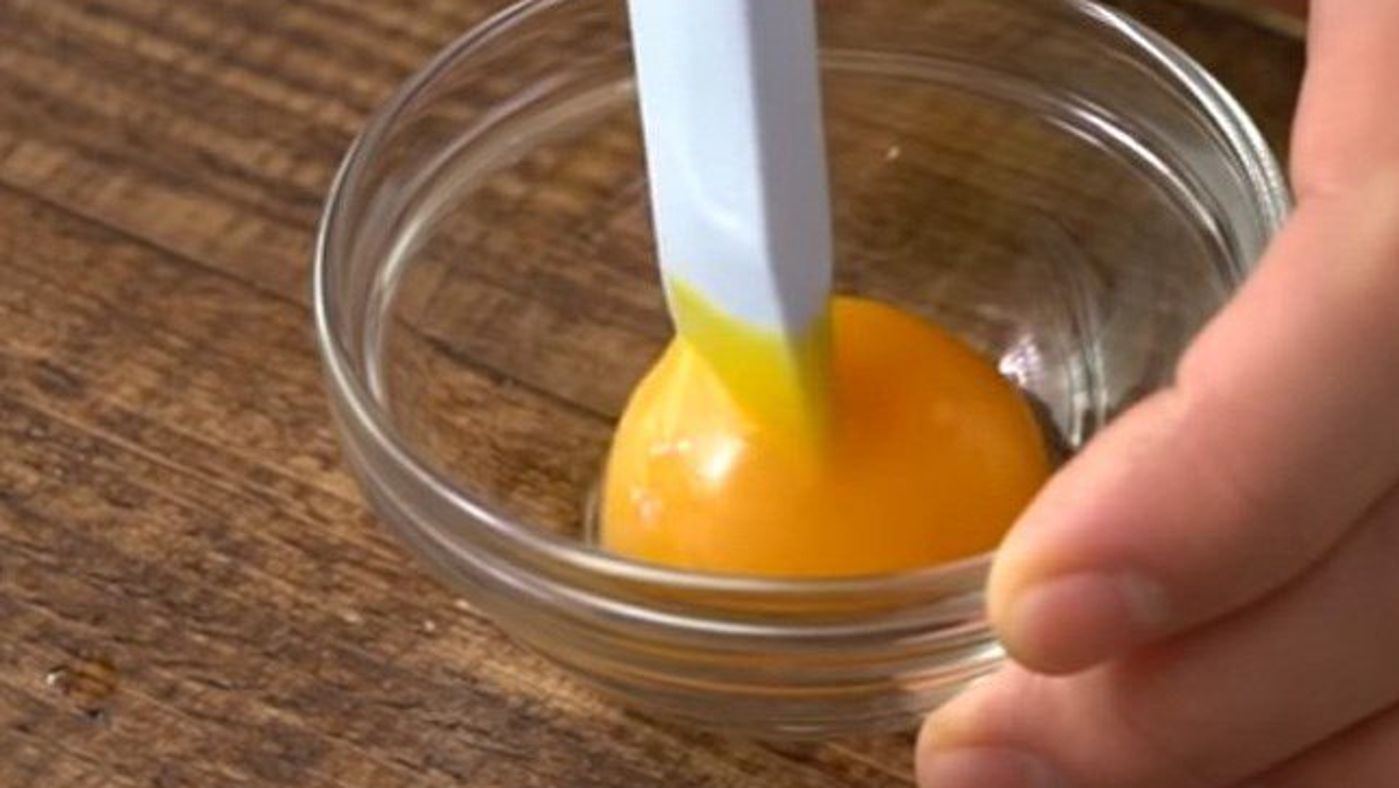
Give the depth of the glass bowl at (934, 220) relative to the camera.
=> ~50.5 cm
